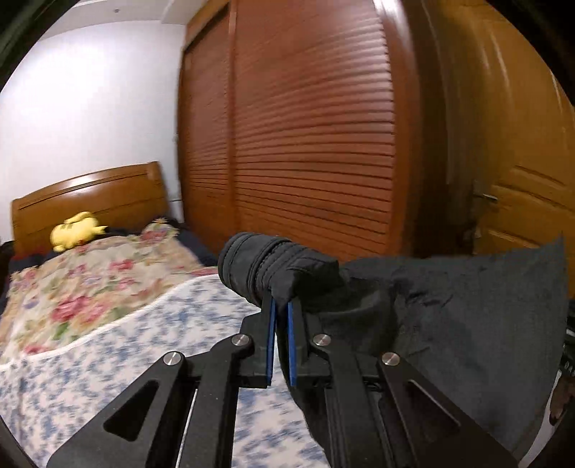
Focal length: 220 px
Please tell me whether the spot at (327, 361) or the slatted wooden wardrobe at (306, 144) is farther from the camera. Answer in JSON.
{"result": "slatted wooden wardrobe at (306, 144)"}

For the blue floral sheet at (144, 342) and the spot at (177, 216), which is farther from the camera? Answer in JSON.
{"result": "spot at (177, 216)"}

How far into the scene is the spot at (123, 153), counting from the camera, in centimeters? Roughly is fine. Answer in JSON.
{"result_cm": 137}

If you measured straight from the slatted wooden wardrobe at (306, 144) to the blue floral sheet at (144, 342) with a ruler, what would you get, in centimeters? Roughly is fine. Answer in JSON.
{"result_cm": 73}

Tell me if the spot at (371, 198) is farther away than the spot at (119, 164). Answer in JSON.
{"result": false}

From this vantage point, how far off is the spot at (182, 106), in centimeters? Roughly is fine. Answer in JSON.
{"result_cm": 125}

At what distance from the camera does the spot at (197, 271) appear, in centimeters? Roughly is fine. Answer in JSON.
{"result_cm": 85}

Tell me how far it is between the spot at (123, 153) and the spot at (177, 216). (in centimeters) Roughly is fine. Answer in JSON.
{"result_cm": 76}

